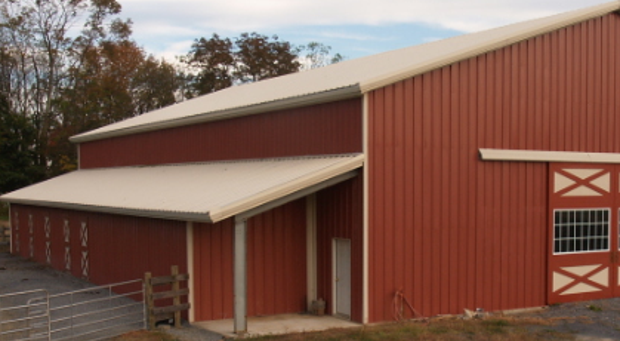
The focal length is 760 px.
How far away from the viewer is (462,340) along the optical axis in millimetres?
12974

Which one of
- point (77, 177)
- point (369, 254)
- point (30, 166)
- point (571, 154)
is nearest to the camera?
point (369, 254)

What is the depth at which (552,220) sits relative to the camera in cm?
1701

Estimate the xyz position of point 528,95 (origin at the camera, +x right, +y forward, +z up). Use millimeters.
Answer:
(4901, 16650, 1671)

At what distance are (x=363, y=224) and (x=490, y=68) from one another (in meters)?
4.57

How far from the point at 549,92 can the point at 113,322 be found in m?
10.5

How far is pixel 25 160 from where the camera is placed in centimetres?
4894

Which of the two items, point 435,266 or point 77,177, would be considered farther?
point 77,177

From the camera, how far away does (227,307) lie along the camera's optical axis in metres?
15.2

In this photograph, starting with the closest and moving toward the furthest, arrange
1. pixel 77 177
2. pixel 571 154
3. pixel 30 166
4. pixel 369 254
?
pixel 369 254, pixel 571 154, pixel 77 177, pixel 30 166

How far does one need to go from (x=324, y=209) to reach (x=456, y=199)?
2.74m

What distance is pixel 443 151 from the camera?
50.9 ft

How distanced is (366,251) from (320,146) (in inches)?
107

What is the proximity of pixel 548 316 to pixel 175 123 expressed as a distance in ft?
42.6

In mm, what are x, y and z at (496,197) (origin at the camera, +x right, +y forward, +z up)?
(4037, 16232, -597)

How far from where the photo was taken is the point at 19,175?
1881 inches

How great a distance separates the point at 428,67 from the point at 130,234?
26.9 feet

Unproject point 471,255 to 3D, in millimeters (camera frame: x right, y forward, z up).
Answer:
(3404, 15897, -1798)

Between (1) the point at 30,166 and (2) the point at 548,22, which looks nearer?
(2) the point at 548,22

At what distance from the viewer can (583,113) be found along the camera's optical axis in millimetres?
17444

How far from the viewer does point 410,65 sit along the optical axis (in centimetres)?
1489

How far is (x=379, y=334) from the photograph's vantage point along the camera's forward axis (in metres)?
13.3
